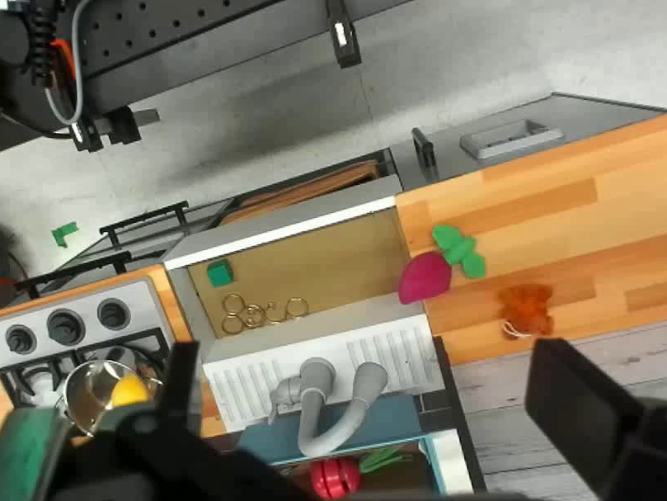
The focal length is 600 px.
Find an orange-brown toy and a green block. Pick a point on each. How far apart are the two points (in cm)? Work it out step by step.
Orange-brown toy: at (526, 298), depth ~ 73.0 cm
Green block: at (218, 271), depth ~ 92.6 cm
Gap in the image plane ~ 38.8 cm
Depth gap = 92.6 - 73.0 = 19.6 cm
Straight-line distance = sqrt(gap in the image plane**2 + depth gap**2) = sqrt(38.8**2 + 19.6**2) = 43.5 cm
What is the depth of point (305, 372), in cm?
85.7
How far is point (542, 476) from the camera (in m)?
0.592
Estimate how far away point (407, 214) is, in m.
0.760
